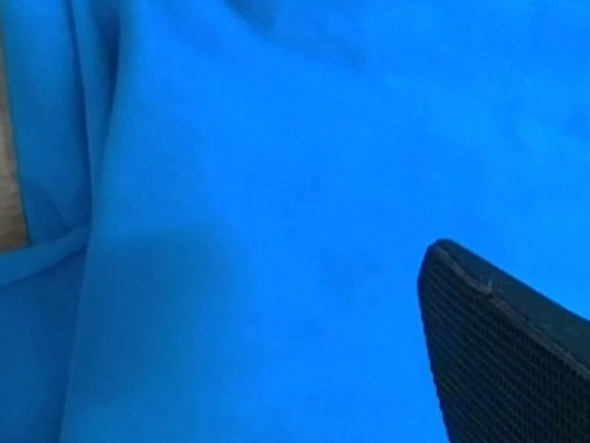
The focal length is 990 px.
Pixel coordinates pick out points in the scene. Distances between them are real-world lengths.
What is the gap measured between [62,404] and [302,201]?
6.6cm

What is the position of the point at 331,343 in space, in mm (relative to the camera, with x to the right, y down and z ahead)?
(7, 26, 218)

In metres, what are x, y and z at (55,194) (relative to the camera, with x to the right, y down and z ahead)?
(-0.051, -0.006, 0.203)

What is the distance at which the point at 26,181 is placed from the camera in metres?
0.203

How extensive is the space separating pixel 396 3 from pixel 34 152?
8.5 cm

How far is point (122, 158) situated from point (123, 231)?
15 millimetres

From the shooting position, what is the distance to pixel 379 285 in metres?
0.223

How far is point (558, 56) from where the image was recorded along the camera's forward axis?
0.784 feet

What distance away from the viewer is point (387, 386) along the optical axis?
22.5cm

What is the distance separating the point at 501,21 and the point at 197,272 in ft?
0.300

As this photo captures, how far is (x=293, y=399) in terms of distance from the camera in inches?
8.44

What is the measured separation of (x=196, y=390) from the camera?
20.6 centimetres

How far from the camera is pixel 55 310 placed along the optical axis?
0.206m

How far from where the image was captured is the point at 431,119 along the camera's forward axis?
228 millimetres

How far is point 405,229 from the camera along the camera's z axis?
0.741ft

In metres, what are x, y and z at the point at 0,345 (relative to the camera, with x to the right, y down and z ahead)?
(-0.062, 0.026, 0.202)

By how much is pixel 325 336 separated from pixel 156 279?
0.040 meters
